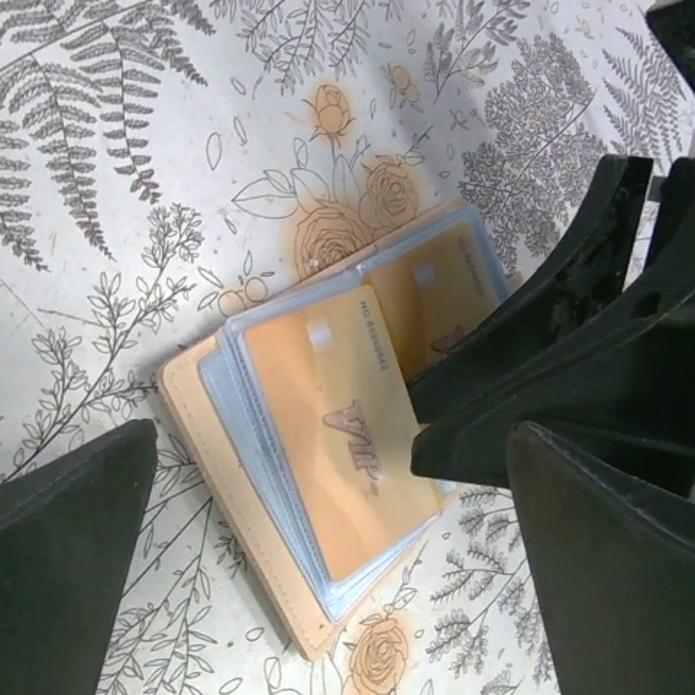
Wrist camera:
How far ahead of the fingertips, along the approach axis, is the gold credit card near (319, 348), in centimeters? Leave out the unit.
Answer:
4.8
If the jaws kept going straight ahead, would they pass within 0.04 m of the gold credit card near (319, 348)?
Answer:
Yep.
